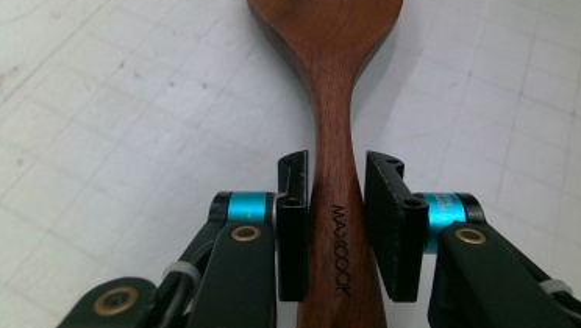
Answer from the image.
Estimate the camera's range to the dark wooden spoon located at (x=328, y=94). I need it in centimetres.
11.4 cm
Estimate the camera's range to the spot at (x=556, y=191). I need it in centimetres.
12.9 cm
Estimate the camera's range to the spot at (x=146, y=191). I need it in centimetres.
12.9 cm
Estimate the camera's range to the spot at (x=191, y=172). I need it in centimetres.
13.2 cm
